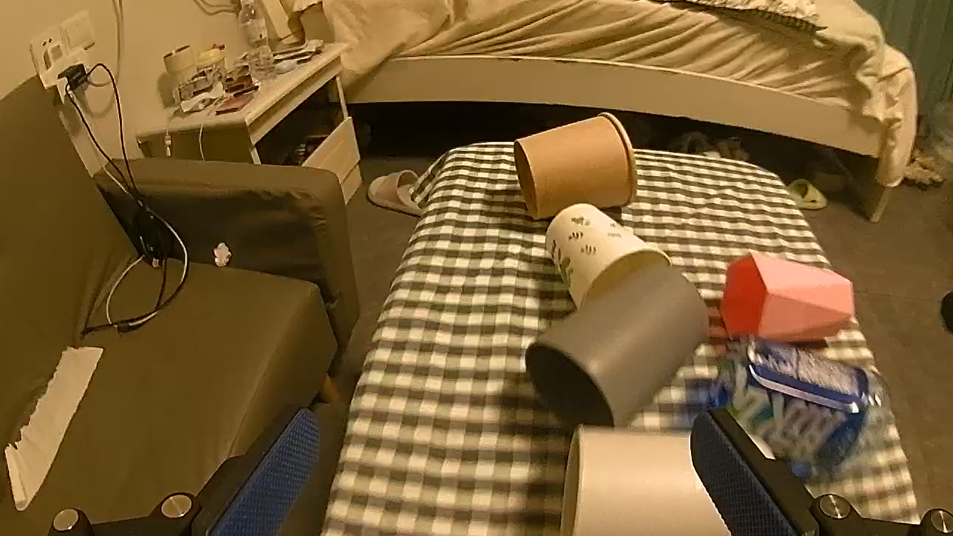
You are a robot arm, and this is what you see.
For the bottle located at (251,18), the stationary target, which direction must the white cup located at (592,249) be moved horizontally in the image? left
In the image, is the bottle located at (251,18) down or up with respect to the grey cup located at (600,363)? up
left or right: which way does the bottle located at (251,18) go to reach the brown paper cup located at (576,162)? right
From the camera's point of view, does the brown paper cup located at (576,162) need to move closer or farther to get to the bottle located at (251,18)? farther
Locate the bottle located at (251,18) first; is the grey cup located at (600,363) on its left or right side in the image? right
